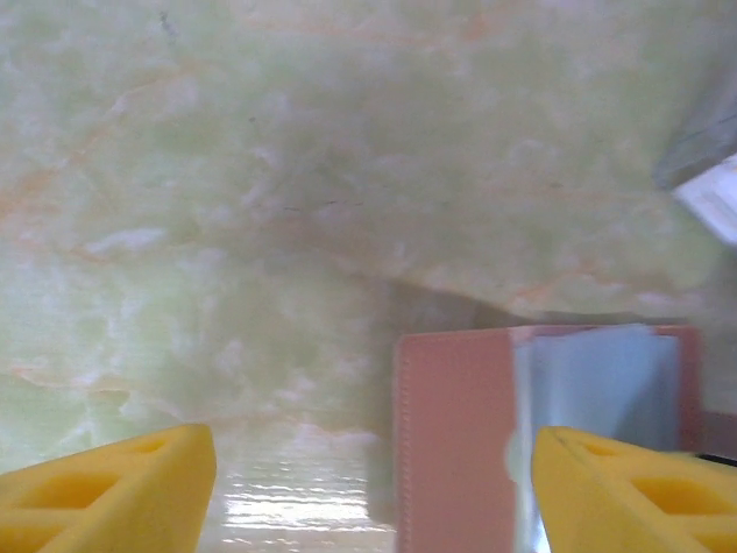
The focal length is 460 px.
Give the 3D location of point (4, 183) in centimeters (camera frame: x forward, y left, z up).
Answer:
(17.6, 14.2, 3.6)

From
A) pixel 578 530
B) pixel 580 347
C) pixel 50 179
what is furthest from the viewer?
pixel 580 347

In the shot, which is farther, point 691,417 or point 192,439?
point 691,417

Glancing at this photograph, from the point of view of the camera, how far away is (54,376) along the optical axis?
17.8 centimetres

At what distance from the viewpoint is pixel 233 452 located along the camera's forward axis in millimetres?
188

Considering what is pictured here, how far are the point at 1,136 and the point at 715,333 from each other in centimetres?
32.6

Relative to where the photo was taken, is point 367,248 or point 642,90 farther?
point 642,90

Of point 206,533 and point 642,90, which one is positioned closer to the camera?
point 206,533

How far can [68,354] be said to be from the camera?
0.588 ft

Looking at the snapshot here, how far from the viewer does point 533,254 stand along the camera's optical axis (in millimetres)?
208

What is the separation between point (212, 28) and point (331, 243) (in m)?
0.102

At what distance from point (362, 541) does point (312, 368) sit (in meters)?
0.078

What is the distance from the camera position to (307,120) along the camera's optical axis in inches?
7.63

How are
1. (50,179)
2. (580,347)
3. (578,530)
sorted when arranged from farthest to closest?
(580,347), (50,179), (578,530)

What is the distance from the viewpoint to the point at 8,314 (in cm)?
17.6

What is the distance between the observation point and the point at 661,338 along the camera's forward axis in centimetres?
21.3

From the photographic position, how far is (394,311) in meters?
0.198

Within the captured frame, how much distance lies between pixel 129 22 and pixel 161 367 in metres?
0.140

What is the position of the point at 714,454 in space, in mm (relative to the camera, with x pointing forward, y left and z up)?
(220, -168, -87)

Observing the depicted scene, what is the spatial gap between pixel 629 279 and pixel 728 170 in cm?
6.1

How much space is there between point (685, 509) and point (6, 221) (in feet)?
0.736

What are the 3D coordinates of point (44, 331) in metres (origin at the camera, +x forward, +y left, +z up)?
(0.178, 0.127, -0.022)

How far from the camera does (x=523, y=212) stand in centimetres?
20.8
